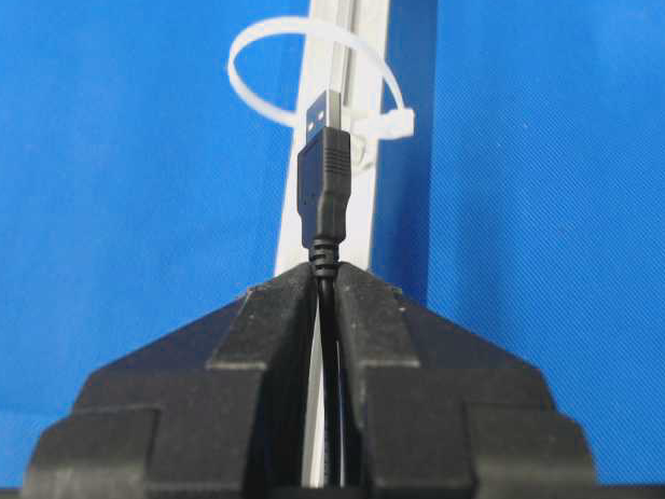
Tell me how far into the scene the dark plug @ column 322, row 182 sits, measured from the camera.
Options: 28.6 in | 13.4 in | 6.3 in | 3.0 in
6.3 in
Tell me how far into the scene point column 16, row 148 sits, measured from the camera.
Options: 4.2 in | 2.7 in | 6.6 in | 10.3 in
10.3 in
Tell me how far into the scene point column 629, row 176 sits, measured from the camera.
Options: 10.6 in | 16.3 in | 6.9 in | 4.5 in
10.6 in
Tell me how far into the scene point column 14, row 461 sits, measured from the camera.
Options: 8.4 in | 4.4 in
8.4 in
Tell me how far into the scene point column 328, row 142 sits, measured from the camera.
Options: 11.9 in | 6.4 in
6.4 in
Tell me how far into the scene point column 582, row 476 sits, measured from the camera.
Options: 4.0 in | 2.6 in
2.6 in
